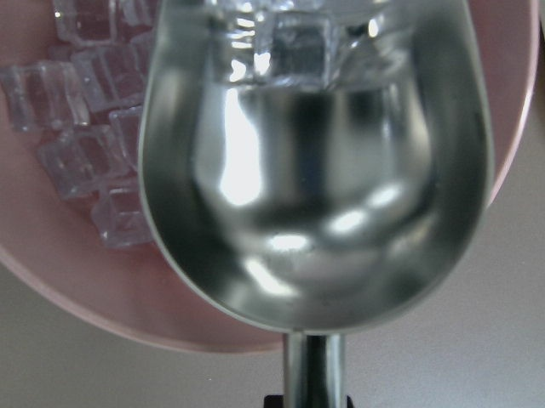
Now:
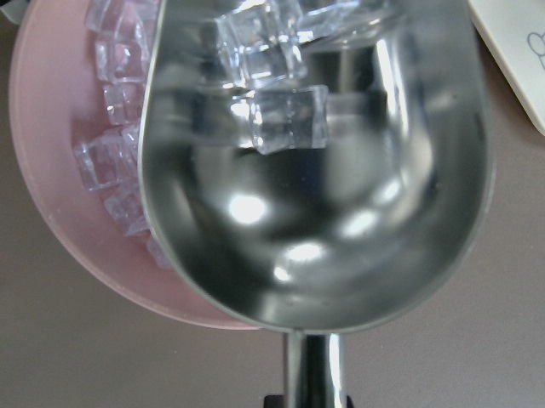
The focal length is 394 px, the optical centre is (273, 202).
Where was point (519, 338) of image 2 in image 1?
[490, 351]
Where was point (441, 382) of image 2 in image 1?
[404, 385]
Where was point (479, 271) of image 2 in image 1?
[467, 281]
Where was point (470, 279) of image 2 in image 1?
[455, 287]
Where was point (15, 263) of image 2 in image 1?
out of view
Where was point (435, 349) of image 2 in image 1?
[405, 353]
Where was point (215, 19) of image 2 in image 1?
out of view
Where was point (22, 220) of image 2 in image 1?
out of view
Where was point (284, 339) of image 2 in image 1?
on the gripper
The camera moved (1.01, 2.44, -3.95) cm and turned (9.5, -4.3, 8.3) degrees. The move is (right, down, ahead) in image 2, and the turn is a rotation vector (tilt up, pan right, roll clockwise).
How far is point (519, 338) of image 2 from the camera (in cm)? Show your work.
In image 1: (490, 351)
Lens distortion: small
Corrected for the turn = (490, 351) rotated by (-9.5, 4.3, -8.3) degrees = (577, 400)
Disparity in y = 400 - 338 = 62 px
Pixels from centre = 400 - 202 = 198 px
Depth = (focal length · move down - pixels from centre · move ahead) / disparity = (394 · 2.44 - 198 · (-3.95)) / 62 = (961.36 - (-782.1)) / 62 = 1743.46 / 62 = 28.1 cm
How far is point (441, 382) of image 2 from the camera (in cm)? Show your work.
In image 1: (404, 385)
Lens distortion: small
Corrected for the turn = (404, 385) rotated by (-9.5, 4.3, -8.3) degrees = (486, 453)
Disparity in y = 453 - 382 = 71 px
Pixels from centre = 453 - 202 = 251 px
Depth = (focal length · move down - pixels from centre · move ahead) / disparity = (394 · 2.44 - 251 · (-3.95)) / 71 = (961.36 - (-991.45)) / 71 = 1952.81 / 71 = 27.5 cm
